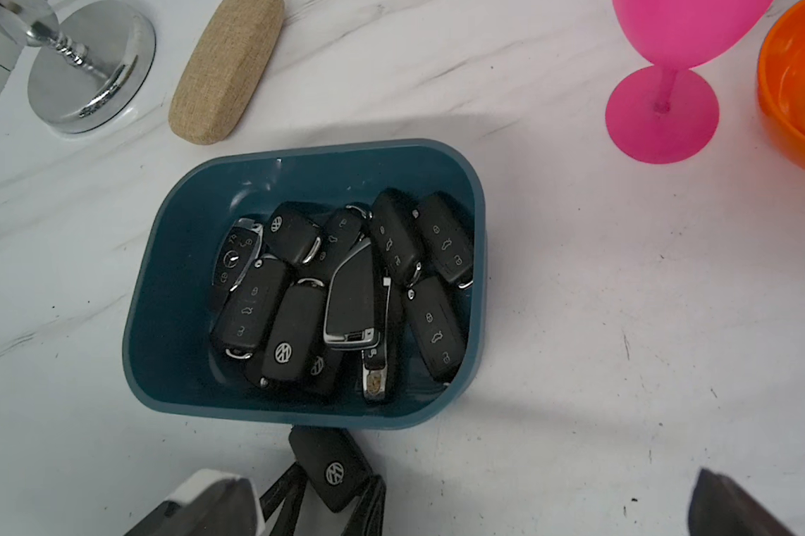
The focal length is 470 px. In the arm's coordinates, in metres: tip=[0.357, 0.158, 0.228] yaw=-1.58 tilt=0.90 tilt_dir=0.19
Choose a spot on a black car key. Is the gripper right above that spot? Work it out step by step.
Black car key: at (440, 228)
Going straight down, the gripper lands at: (557, 475)
Gap right in the picture ≈ -0.069 m
Gap up in the picture ≈ 0.145 m
Picture right, in the arm's axes = (cos(yaw), sin(yaw)) = (cos(-1.58), sin(-1.58)) = (-0.009, -1.000)
Picture up, in the arm's axes = (-sin(yaw), cos(yaw)) = (1.000, -0.009)
Move = gap right × picture right + gap up × picture up = -0.069 × (-0.009, -1.000) + 0.145 × (1.000, -0.009) = (0.146, 0.068) m
Target = tip + move = (0.357, 0.158) + (0.146, 0.068) = (0.503, 0.226) m
Length of the move = √(0.146² + 0.068²) = 0.161 m
Lined up (within 0.02 m)? 0.161 ≥ 0.02, so no
